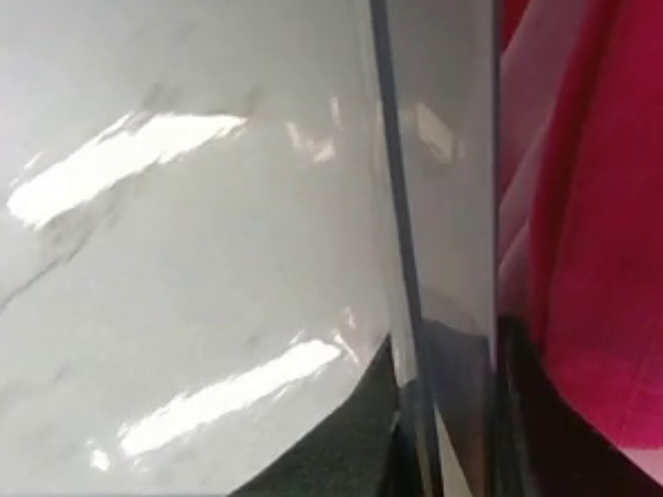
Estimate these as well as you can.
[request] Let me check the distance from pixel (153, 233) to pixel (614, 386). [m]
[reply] 0.098 metres
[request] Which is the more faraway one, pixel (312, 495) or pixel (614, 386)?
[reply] Pixel (614, 386)
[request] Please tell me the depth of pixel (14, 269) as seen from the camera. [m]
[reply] 0.187 metres
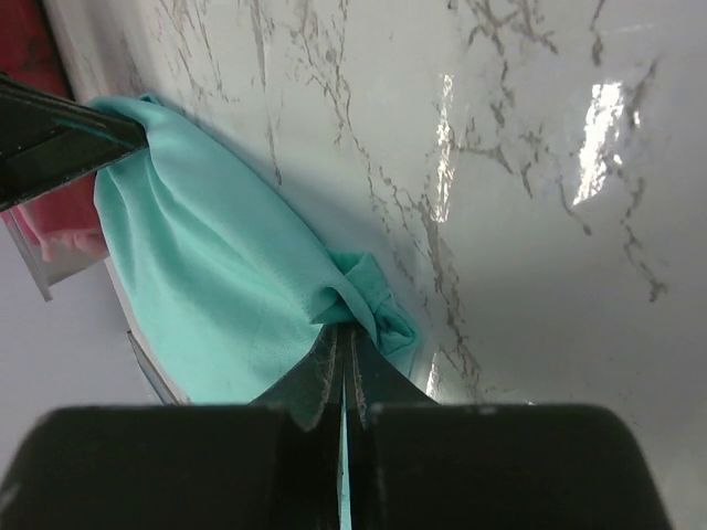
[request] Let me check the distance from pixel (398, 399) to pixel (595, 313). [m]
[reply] 0.045 metres
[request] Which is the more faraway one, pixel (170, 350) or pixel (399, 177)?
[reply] Pixel (170, 350)
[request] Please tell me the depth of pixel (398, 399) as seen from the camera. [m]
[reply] 0.079 metres
